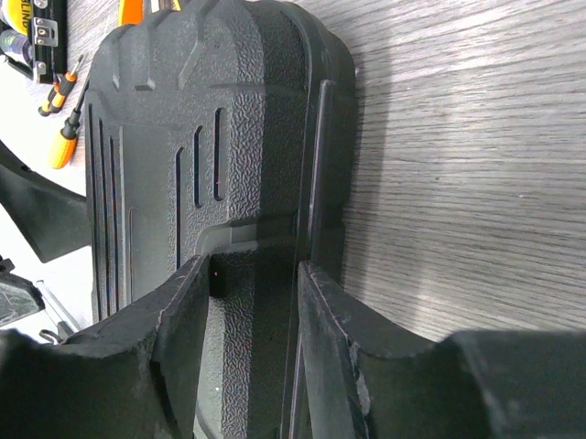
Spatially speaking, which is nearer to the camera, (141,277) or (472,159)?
(472,159)

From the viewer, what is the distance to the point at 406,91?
0.509ft

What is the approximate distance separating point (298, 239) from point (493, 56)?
87 mm

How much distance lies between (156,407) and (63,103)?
0.537m

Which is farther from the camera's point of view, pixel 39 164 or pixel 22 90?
pixel 22 90

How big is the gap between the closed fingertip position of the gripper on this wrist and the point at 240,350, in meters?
0.031

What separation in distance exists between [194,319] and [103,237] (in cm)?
13.1

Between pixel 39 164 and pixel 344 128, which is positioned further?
pixel 39 164

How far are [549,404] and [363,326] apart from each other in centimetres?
5.2

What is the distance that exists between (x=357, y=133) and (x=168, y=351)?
126mm

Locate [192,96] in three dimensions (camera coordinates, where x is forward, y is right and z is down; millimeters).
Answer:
(142, -37, -45)

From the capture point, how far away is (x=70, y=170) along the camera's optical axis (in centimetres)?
49.9

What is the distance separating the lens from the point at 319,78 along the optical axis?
0.439 feet

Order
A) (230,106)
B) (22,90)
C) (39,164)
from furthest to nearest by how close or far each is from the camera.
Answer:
(22,90), (39,164), (230,106)

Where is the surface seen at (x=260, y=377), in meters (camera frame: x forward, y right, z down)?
(0.144, -0.012, 0.058)

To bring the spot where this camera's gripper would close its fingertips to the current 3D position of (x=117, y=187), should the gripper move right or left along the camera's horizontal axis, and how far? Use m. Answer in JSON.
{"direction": "left", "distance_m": 0.073}

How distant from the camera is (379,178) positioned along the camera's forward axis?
16.8cm

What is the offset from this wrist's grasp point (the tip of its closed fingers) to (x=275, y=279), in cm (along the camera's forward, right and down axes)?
(-0.9, 0.8, 0.4)

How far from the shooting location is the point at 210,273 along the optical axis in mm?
139

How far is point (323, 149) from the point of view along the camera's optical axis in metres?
0.138

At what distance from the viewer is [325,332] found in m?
0.085

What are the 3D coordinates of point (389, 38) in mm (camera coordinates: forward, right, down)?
(158, 37, -71)

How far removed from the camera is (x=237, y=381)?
0.143 meters

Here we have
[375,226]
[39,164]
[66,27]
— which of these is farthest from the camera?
[39,164]

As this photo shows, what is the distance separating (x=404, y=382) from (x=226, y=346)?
10.4 cm

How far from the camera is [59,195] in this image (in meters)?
0.245

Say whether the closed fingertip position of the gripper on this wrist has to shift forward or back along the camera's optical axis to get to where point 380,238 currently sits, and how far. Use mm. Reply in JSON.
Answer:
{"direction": "forward", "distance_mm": 22}
